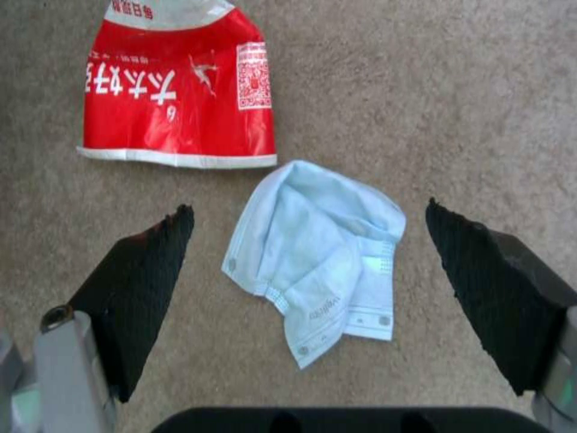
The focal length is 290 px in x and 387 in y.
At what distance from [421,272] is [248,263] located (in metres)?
0.13

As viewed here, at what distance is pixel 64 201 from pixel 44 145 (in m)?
0.05

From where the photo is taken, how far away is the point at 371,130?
245 mm

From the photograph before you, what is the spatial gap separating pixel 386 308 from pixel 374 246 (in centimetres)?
3.5

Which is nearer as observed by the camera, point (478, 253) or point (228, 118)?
point (478, 253)

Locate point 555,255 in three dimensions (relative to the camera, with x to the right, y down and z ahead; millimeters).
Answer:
(199, 21, 218)

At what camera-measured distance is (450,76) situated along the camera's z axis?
0.25 m

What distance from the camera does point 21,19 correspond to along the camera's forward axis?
0.933ft

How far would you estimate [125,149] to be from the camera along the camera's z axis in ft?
0.76

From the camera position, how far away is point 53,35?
0.28 m

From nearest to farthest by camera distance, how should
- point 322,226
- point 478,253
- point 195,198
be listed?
1. point 478,253
2. point 322,226
3. point 195,198

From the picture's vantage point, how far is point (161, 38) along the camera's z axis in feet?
0.69

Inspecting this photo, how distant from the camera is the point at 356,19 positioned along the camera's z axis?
26.4cm

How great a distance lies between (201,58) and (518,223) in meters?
0.26

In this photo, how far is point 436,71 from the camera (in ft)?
0.82

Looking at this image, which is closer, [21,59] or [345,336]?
[345,336]

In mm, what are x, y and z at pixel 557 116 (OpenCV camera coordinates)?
(218, -62, 236)
